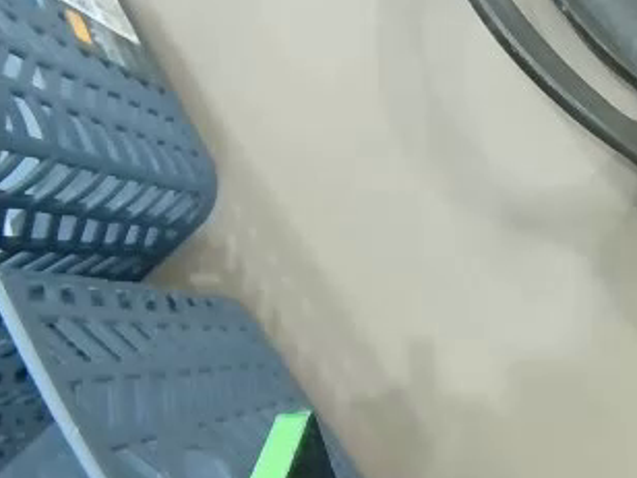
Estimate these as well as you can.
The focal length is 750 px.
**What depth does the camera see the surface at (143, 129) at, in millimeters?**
253mm

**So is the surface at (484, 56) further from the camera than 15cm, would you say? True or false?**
true

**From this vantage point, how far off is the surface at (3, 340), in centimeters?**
22.4cm

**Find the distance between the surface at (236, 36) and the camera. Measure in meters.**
0.290m

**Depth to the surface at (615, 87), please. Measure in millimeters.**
227mm

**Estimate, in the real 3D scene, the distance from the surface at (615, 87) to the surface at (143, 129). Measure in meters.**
0.159m

